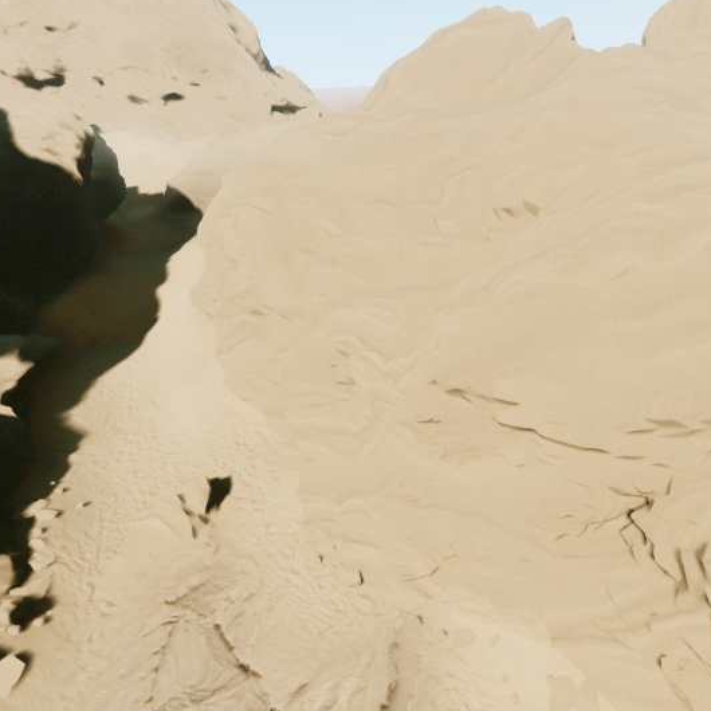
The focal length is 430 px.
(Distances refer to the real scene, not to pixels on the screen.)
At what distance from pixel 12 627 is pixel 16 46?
76879 mm

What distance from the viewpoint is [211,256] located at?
24.2 meters

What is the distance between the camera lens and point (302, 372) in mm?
19845

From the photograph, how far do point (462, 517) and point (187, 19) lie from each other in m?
78.0

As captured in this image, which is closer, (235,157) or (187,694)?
(187,694)

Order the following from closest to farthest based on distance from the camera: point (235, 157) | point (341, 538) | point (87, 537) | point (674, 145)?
point (674, 145) < point (341, 538) < point (87, 537) < point (235, 157)

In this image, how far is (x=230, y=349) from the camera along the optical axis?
24.4 m

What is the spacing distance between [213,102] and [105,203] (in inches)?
1409

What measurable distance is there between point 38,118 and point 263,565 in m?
34.5

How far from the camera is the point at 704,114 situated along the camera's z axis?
1320 centimetres

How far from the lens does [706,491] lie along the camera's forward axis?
29.8 ft

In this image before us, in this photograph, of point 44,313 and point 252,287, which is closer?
point 252,287

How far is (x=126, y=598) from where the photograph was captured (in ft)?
48.7

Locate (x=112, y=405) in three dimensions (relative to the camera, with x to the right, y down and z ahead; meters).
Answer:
(-13.25, 2.75, 24.08)

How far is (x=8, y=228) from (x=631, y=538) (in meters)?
37.1

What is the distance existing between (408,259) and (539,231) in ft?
20.4

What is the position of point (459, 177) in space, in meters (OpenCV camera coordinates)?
(4.09, -6.94, 16.62)

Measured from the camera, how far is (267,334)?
21.6 m

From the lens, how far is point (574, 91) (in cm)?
1396

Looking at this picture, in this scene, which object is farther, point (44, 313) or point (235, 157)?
point (235, 157)

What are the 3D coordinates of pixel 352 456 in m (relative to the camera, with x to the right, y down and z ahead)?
(-0.10, 4.03, 17.09)

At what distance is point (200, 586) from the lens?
49.0ft

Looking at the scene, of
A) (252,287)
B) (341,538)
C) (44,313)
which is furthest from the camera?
(44,313)
